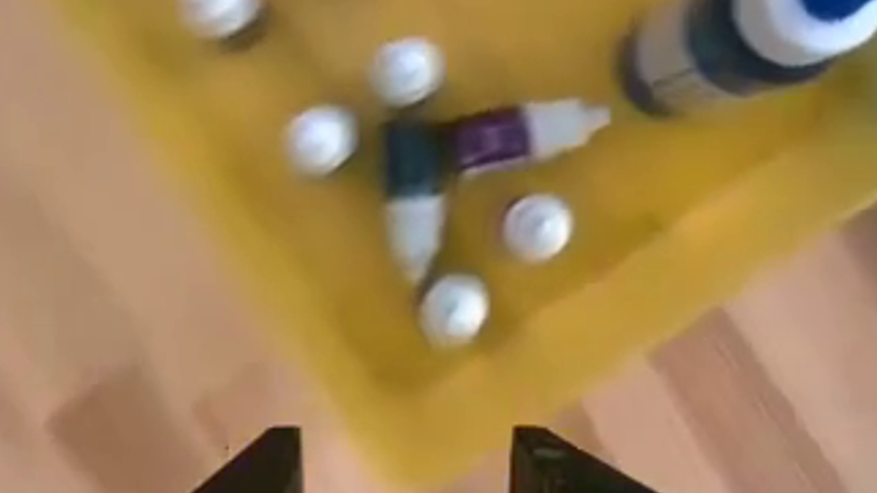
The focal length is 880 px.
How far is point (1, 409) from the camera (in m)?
0.295
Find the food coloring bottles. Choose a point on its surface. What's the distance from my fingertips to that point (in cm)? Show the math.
Where the fingertips would meet: pixel (413, 462), depth ≈ 10.9 cm
Food coloring bottles: pixel (399, 69), depth ≈ 24.3 cm
Forward = object depth − fingertip depth = 24.3 − 10.9 = 13.4 cm
Right of the fingertips ≈ 0.9 cm
Down from the fingertips ≈ -8.6 cm
Straight-line distance = √(forward² + right² + down²) = √(13.4² + 0.9² + (-8.6)²) = 15.9 cm
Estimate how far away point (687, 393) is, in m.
0.279
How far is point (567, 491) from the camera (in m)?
0.084
